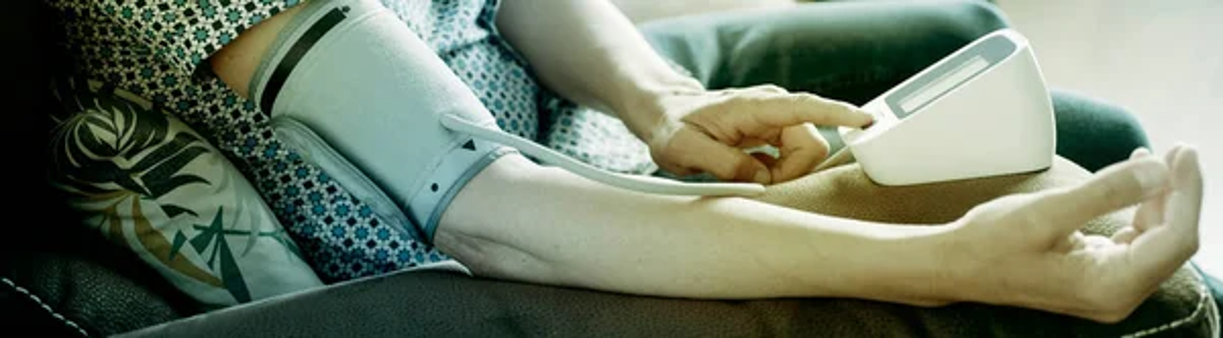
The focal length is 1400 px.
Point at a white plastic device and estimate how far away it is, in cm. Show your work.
Pixel: (961, 119)
Endpoints: (855, 155), (1046, 88)
Apparent size = sqrt((1046 - 855)**2 + (155 - 88)**2) = 202 px
Physical size ~ 10.5 cm
Distance = focal length * physical size / apparent size = 1400 * 10.5 / 202 = 72.8 cm
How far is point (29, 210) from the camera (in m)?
0.780
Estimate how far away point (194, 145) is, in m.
0.798
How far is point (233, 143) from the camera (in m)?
0.826
